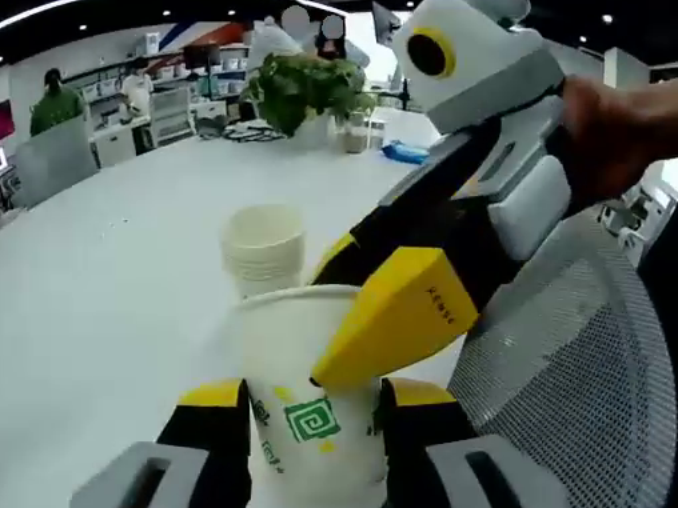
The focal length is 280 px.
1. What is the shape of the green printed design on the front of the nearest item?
The green printed design is a squared spiral.
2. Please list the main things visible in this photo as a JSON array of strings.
["paper cups", "white table", "green leafy plant", "black and yellow grippers", "mesh chair", "blue packet", "shelves", "people"]
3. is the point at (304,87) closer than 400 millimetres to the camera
no
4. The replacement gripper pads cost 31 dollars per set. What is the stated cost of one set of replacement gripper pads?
31 dollars
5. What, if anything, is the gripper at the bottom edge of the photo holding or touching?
A white paper cup
